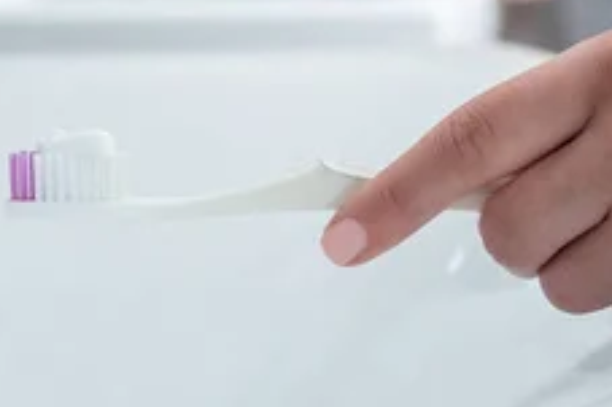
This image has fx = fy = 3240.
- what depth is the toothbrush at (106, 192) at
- The toothbrush at (106, 192) appears at a camera distance of 86.6 centimetres.
